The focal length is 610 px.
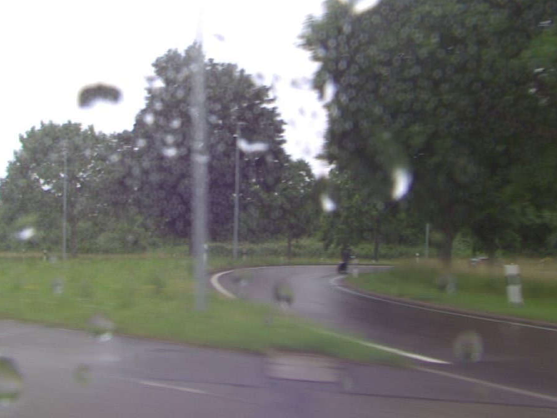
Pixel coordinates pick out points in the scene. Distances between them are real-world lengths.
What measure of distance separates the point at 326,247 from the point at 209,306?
209 ft

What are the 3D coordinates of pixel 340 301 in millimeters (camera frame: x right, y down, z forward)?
(1696, 2503, 17436)

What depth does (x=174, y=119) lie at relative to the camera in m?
39.9

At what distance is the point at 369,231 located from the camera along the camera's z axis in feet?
263

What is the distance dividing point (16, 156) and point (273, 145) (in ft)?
86.1

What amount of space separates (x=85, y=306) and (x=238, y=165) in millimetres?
38756

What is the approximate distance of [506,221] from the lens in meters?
37.7

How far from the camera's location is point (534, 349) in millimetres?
9712

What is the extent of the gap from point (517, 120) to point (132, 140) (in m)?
29.9

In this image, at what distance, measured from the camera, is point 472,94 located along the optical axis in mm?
15955

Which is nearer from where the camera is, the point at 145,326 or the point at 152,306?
the point at 145,326

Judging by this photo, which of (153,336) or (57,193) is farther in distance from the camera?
(57,193)

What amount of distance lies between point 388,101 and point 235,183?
26.2 meters

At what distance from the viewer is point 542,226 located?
142 feet

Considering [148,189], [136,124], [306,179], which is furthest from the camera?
[306,179]

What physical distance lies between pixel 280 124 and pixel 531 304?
29.8 meters

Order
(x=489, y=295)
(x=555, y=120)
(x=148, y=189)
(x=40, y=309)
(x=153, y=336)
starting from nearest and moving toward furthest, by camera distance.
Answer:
(x=153, y=336), (x=40, y=309), (x=555, y=120), (x=489, y=295), (x=148, y=189)

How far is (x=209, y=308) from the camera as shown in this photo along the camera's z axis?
1006cm

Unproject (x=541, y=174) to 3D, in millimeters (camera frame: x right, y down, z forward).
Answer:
(7266, -909, 18019)

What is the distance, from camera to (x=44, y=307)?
9.35m

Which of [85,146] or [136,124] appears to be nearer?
[136,124]

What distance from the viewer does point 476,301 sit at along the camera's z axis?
672 inches

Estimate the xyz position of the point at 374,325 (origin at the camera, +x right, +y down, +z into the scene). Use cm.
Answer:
(180, 215, 1195)
